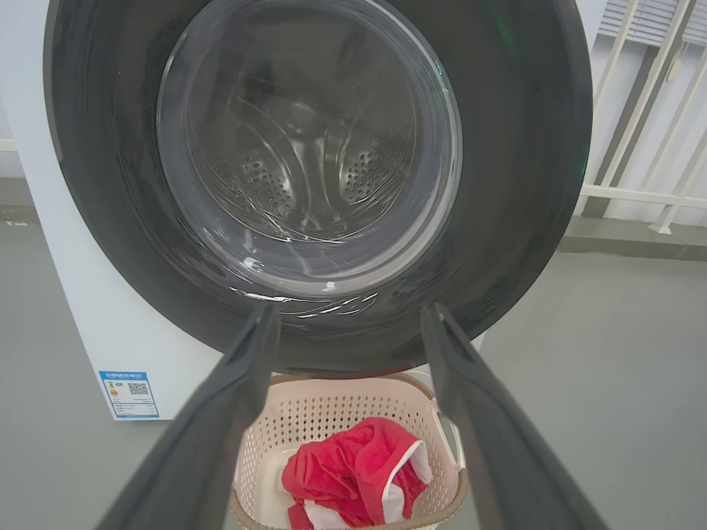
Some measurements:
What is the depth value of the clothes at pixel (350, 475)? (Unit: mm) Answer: 436 mm
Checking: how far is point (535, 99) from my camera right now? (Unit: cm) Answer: 34.8 cm
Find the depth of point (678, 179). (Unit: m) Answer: 1.378 m
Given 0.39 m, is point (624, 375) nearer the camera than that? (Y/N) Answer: N
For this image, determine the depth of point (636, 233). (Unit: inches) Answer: 57.3 in
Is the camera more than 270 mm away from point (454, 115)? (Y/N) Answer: Y
